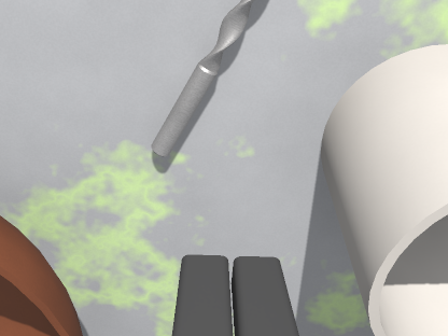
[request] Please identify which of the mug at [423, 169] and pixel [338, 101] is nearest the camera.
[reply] The mug at [423, 169] is nearer the lens.
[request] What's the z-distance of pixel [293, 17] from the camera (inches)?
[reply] Around 7.5 in.
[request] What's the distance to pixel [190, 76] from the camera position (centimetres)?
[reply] Roughly 20.3 cm from the viewpoint.
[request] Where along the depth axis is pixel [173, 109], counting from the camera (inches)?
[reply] Somewhere near 8.1 in.
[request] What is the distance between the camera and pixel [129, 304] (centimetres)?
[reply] 27.1 cm, roughly.
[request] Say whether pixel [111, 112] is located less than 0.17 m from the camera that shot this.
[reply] No
